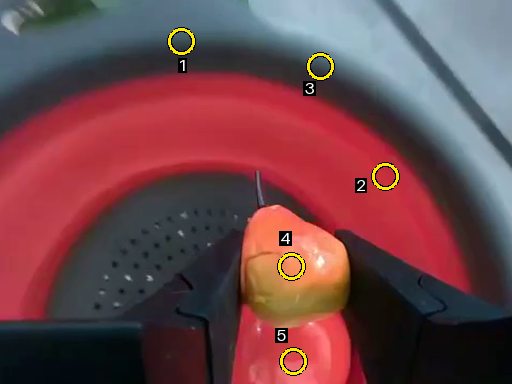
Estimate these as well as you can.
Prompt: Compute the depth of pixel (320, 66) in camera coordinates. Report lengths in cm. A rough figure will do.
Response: about 11 centimetres

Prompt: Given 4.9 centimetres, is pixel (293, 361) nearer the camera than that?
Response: no

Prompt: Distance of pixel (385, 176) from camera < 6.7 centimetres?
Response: no

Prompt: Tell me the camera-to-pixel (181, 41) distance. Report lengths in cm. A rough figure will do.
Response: about 11 centimetres

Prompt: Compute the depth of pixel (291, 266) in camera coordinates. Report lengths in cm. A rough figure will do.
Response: about 8 centimetres

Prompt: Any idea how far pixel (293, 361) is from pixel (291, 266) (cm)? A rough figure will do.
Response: about 5 centimetres

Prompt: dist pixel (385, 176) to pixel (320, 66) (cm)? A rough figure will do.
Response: about 5 centimetres

